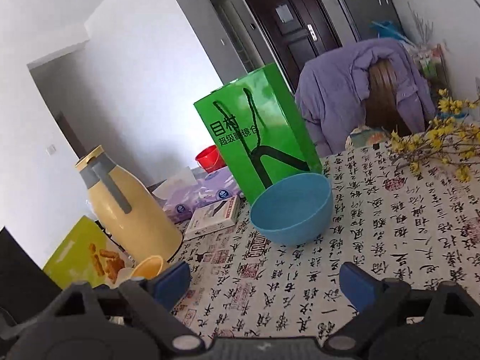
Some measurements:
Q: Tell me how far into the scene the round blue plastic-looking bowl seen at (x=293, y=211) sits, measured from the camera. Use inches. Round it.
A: 19 inches
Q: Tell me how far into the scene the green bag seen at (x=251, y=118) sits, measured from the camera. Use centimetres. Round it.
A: 48 centimetres
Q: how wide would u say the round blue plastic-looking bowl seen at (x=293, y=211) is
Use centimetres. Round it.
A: 14 centimetres
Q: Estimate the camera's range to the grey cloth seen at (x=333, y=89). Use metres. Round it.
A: 0.99 metres
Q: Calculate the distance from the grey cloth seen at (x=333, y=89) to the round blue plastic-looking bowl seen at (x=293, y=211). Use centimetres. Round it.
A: 73 centimetres
